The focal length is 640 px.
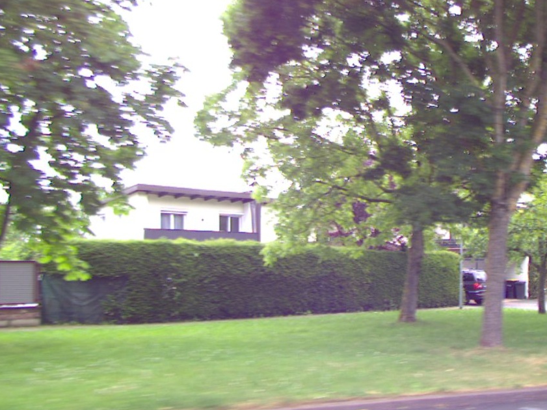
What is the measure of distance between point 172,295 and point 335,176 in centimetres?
673

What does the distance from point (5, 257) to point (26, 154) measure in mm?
7565

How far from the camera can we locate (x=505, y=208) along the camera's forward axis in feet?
33.4

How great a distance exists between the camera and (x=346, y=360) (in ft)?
27.1

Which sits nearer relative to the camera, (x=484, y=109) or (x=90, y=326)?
(x=484, y=109)

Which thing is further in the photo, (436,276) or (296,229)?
(436,276)

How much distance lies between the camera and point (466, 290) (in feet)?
99.7

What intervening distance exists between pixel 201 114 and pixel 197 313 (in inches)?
324

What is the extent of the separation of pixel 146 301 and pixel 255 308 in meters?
4.21

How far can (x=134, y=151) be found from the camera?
45.5 ft

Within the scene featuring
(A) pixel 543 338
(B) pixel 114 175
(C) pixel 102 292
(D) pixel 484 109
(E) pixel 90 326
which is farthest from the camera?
(C) pixel 102 292

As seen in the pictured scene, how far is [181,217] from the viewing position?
3821cm

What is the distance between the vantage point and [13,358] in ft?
32.6

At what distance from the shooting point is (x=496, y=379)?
6.77 metres

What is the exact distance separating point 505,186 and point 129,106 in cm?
706

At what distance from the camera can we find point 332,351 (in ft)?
30.6

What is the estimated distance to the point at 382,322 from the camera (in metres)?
16.2

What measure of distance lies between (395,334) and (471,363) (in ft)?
15.0

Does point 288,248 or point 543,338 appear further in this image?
point 288,248

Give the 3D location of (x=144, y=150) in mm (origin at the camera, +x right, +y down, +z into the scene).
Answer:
(-2681, -1081, 13707)

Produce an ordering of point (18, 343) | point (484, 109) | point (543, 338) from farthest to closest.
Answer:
1. point (18, 343)
2. point (543, 338)
3. point (484, 109)

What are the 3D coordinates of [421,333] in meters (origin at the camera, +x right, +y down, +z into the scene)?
(2.99, 2.49, 12.65)

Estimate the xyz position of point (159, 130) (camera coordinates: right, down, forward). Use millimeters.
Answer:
(-2111, -1324, 12228)
